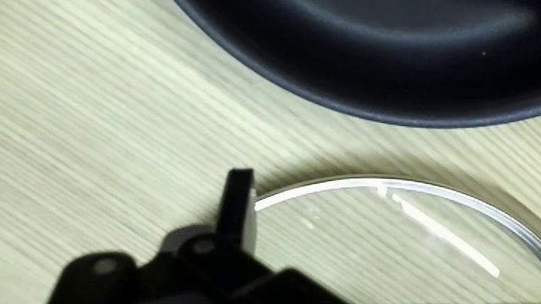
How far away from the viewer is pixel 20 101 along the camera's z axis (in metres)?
0.299

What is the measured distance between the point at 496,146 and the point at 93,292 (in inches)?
9.70

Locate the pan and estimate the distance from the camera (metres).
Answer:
(402, 76), 0.263 metres

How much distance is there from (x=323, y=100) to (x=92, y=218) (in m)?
0.164

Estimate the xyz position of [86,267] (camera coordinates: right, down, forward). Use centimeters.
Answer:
(-3.5, 2.2, 10.9)

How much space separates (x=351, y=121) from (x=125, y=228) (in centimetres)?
14.0

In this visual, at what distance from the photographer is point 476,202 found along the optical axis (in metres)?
0.294

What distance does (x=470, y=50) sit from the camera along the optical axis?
26.5 cm

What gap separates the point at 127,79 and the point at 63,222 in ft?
0.305

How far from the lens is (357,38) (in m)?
0.271

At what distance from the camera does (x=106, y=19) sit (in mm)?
282

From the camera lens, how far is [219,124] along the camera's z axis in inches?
11.70

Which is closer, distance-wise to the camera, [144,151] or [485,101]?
[485,101]

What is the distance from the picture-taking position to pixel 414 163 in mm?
299

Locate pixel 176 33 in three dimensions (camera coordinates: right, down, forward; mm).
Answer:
(-47, -60, 282)

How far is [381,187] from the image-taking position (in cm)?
30.1

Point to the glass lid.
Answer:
[369, 248]

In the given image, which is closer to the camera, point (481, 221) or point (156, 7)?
point (156, 7)
